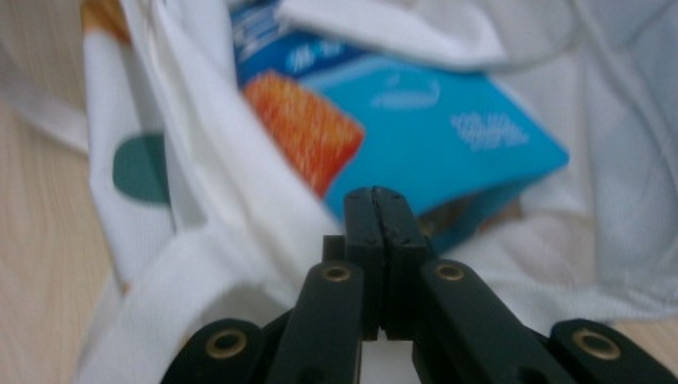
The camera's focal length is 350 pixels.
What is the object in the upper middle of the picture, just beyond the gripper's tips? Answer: It is a blue box with a picture of orange-brown food on it.
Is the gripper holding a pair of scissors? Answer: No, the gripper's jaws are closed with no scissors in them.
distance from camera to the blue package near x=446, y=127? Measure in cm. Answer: Roughly 13.9 cm.
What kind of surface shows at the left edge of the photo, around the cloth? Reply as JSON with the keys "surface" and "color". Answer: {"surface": "wood-grain surface", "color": "light tan"}
